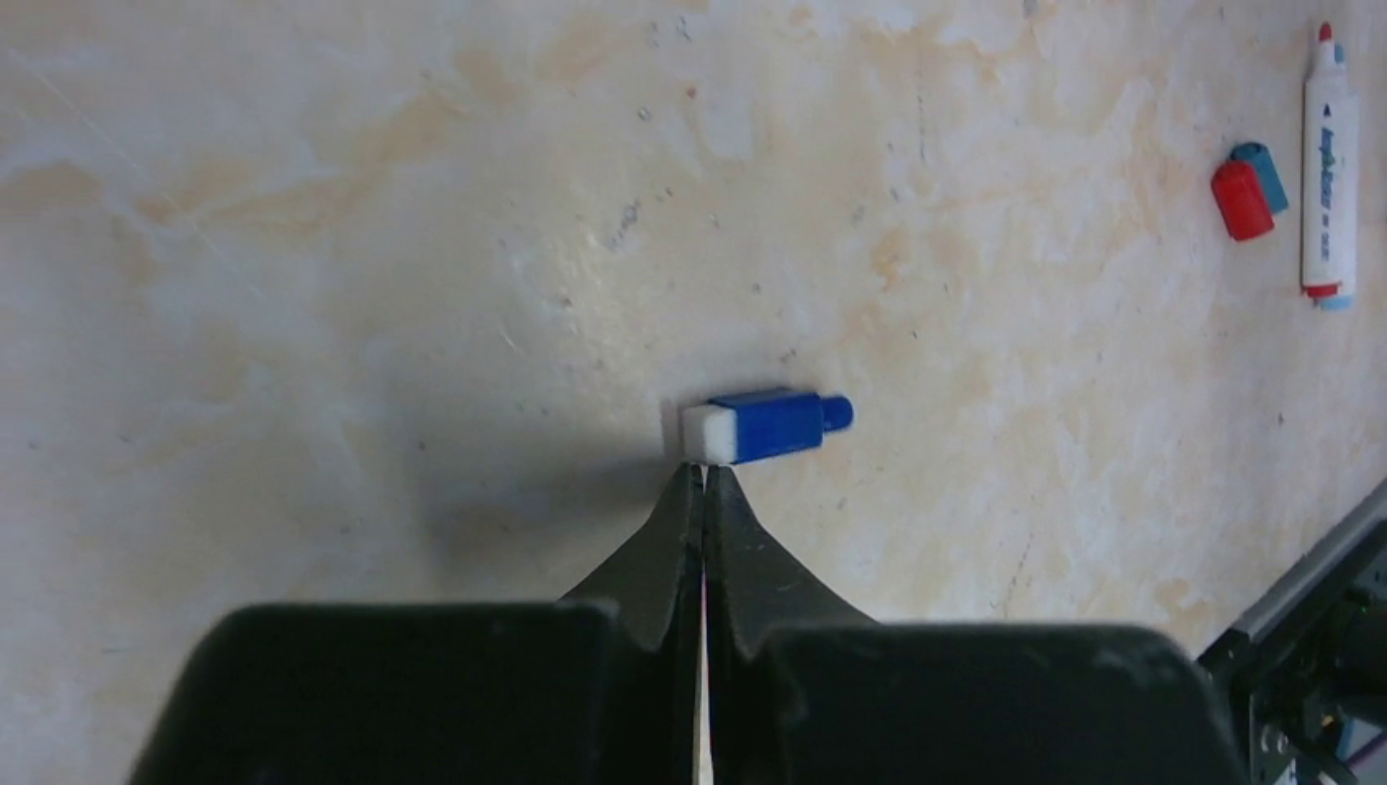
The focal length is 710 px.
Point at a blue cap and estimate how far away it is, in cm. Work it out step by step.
Pixel: (764, 426)
Edge pixels: (762, 392), (772, 456)
Size in pixels = √((772 − 762)² + (456 − 392)²) = 65 px
Physical size ≈ 1.4 cm
Distance from the camera = focal length × physical size / size in pixels = 710 × 1.4 / 65 = 15.3 cm
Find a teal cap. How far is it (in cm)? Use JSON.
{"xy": [1263, 169], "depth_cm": 25.7}
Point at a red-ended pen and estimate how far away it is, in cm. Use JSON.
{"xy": [1328, 162], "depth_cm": 29.0}
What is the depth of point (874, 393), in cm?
18.0
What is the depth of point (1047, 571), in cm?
23.3
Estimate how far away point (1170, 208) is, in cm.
24.5
